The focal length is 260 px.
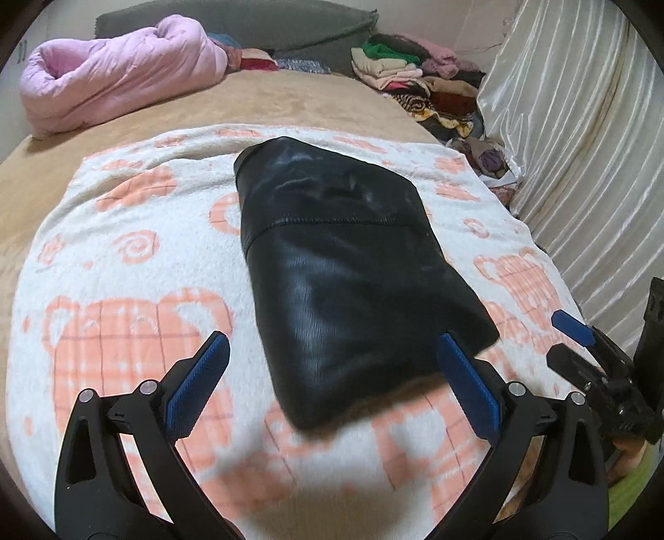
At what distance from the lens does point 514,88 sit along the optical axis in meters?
1.129

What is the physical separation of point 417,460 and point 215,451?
0.179 m

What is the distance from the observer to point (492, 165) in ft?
4.265

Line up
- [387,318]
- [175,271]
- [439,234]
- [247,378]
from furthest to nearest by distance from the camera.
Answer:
[439,234], [175,271], [247,378], [387,318]

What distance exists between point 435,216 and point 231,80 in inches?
41.86

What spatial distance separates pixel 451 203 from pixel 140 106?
0.943 metres

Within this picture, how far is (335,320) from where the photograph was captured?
16.4 cm

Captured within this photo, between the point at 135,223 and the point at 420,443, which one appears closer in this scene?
the point at 420,443

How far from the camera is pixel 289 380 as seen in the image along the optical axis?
14.6cm

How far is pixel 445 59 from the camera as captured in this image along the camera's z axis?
114.3 centimetres

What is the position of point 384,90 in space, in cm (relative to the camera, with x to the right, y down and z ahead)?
(32.4, -108.3, 129.1)

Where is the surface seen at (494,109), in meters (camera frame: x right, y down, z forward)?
(1.169, -1.127, 1.312)

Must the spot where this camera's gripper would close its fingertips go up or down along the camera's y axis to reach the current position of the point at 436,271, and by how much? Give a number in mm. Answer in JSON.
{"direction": "up", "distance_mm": 30}

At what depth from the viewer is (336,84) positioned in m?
1.137

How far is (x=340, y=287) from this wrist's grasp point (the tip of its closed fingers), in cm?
5.1

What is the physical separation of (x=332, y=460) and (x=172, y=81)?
1.008 metres

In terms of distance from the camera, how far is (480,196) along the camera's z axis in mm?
563

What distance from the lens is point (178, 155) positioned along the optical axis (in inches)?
13.66

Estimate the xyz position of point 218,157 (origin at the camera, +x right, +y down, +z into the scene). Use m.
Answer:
(-0.195, -0.187, 0.382)

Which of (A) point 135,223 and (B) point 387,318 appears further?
(A) point 135,223

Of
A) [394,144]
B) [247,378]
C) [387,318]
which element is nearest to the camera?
[387,318]

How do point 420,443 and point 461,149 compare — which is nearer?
point 420,443

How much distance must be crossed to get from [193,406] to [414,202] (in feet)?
0.888

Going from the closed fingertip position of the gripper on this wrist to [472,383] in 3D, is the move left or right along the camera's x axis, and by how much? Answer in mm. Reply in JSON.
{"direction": "right", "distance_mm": 50}

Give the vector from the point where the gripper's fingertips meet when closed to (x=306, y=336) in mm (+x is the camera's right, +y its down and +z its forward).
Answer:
(-16, 9, 25)

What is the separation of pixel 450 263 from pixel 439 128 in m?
1.526

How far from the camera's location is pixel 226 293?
0.817 ft
